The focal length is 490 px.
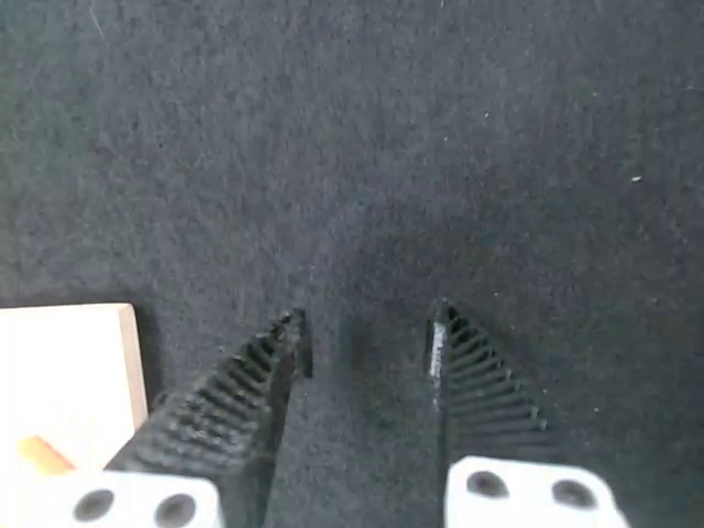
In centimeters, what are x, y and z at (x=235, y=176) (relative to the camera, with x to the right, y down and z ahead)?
(-3.6, -2.5, 13.9)

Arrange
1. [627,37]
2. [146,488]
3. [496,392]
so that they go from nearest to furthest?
[146,488], [496,392], [627,37]

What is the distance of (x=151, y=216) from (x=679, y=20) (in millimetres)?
149

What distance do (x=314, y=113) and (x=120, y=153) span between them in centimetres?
5.7

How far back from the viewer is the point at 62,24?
0.140 meters

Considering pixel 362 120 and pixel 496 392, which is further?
pixel 362 120

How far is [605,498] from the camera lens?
7.4 cm

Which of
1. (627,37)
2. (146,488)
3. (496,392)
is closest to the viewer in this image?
(146,488)

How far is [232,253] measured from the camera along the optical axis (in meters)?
0.140

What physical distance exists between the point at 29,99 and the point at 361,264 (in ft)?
0.350

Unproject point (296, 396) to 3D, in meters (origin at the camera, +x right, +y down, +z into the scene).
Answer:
(-0.019, 0.038, 0.142)

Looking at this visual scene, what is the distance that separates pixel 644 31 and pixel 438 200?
66 millimetres

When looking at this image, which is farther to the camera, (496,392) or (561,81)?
(561,81)

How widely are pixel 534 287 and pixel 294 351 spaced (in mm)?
66

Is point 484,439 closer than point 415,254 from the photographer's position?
Yes

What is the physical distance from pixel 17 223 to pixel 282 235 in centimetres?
7.9

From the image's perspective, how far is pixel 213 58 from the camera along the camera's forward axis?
137mm

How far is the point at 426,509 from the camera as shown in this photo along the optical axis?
0.142 meters

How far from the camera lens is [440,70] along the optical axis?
0.131 metres

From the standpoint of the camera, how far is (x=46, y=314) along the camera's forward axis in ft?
0.475

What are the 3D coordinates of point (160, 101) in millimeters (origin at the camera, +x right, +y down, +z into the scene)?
(-57, -45, 139)

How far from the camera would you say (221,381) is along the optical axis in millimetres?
99

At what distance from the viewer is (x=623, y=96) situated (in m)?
0.128
